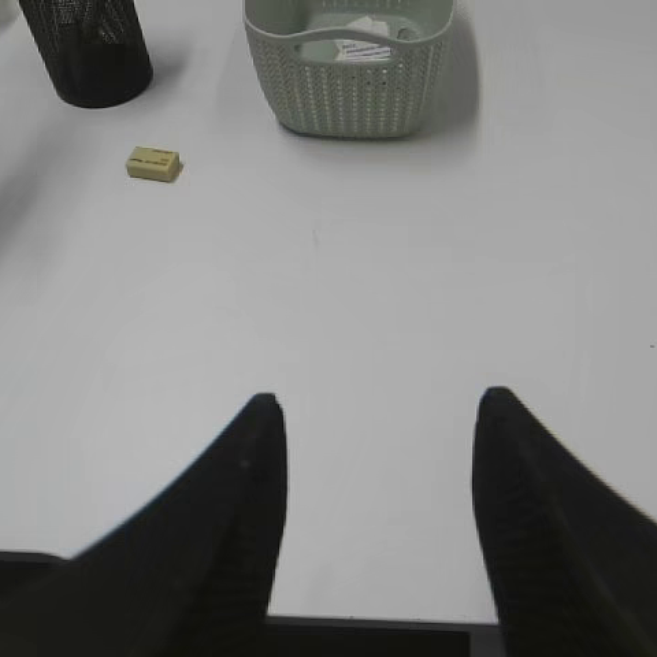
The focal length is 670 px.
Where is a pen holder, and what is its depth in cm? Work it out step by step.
Location: (86, 54)
Opposite edges: (42, 60), (141, 32)
Apparent size = √((141 − 42)² + (60 − 32)²) = 103 px
True size ≈ 7.6 cm
Depth = focal length × true size ÷ apparent size = 670 × 7.6 ÷ 103 = 49.4 cm
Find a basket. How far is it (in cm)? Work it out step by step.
Location: (345, 96)
Opposite edges: (256, 69), (445, 69)
Apparent size = 445 − 256 = 189 px
True size ≈ 13.5 cm
Depth = focal length × true size ÷ apparent size = 670 × 13.5 ÷ 189 = 47.9 cm
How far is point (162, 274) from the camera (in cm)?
43.8
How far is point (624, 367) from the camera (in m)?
0.404
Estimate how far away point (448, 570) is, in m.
0.331
